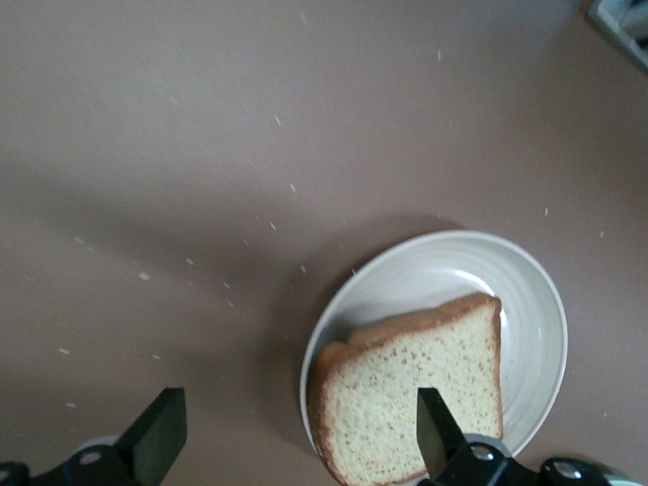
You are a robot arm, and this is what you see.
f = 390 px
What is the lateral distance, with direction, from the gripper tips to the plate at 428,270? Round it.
Right: 8 cm
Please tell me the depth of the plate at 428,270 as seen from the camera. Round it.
27 cm
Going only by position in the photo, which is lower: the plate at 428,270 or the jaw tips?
The jaw tips
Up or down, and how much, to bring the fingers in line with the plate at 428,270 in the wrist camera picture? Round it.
Up: 4 cm
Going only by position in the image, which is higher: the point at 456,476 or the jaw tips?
The jaw tips
